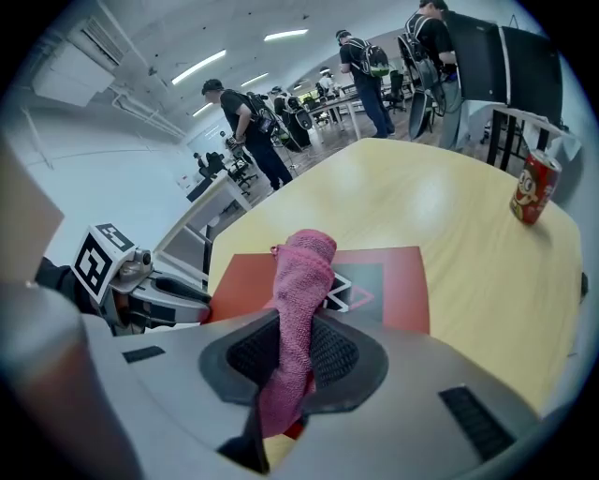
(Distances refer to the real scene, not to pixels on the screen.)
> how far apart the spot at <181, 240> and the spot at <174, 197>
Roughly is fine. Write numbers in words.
one hundred eleven centimetres
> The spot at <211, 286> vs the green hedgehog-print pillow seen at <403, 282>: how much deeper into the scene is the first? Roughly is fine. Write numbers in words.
not in view
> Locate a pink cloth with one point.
<304, 273>
